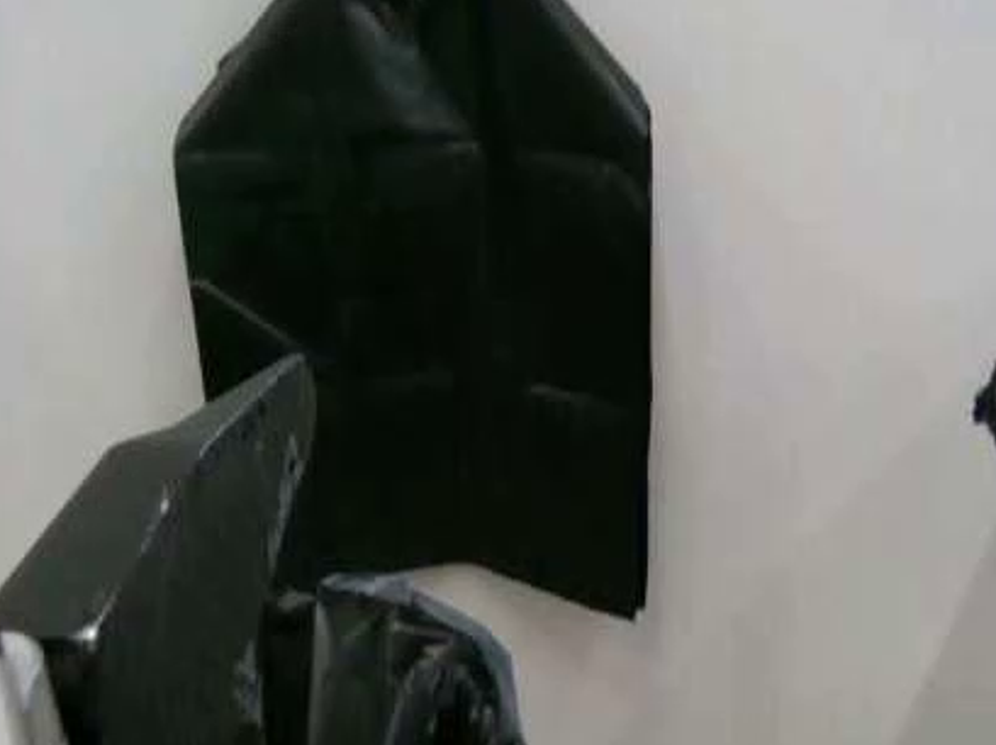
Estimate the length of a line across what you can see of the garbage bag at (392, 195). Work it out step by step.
True size: about 29.5 cm
Endpoints: (178, 193), (650, 198)
Apparent size = sqrt((650 - 178)^2 + (198 - 193)^2) = 472 px
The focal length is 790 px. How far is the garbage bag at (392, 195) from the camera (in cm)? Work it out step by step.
Distance = focal length * true size / apparent size = 790 * 29.5 / 472 = 49.4 cm
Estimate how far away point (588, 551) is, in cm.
54.4
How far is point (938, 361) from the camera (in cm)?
54.2
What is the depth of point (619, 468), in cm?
52.3
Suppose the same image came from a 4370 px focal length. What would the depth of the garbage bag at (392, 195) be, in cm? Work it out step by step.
Distance = focal length * true size / apparent size = 4370 * 29.5 / 472 = 273.1 cm
